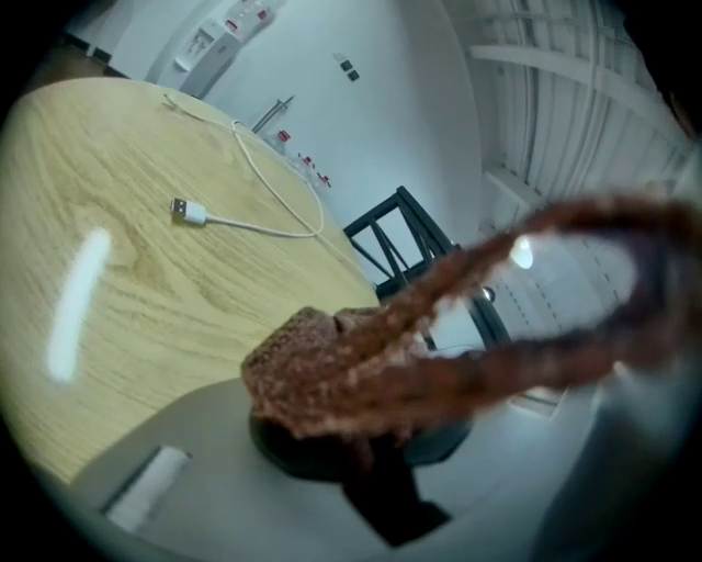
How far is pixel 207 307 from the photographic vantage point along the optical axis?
0.262ft

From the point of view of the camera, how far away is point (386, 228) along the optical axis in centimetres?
231.7

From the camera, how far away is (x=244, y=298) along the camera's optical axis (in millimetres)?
106

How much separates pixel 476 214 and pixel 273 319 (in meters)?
3.503

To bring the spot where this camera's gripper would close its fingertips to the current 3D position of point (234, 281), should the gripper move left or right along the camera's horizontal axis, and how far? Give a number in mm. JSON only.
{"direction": "left", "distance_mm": 93}

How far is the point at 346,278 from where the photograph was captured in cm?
27.5

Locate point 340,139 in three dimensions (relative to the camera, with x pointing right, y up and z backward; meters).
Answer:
(-0.108, 1.294, -1.336)

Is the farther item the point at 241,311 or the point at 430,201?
the point at 430,201

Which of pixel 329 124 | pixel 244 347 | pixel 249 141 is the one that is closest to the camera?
pixel 244 347

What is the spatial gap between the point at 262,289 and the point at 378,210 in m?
0.765

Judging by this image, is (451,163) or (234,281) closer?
(234,281)

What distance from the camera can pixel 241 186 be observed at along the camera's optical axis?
0.157 metres

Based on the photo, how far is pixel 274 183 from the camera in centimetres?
22.6

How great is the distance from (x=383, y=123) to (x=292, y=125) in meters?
0.859

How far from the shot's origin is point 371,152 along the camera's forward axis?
1484mm

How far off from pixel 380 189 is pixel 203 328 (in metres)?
2.113

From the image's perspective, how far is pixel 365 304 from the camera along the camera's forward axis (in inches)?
11.40

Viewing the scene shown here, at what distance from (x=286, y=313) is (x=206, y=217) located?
10.2 centimetres

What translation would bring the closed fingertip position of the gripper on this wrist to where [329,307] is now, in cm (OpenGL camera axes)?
(-3.4, 1.3, -8.2)

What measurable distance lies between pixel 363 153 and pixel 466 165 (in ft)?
4.698

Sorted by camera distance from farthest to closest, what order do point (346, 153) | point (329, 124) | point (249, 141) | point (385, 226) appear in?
point (385, 226), point (346, 153), point (329, 124), point (249, 141)

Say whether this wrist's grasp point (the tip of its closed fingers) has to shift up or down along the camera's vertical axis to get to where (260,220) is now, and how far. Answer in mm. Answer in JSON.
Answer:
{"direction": "up", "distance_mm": 112}

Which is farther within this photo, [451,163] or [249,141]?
[451,163]

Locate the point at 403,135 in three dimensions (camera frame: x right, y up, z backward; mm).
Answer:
(531, 1433, -1373)

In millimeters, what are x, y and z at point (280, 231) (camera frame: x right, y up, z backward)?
(-85, 51, -184)

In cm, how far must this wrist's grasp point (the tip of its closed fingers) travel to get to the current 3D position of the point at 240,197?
19.1

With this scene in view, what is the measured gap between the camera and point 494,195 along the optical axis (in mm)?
2154
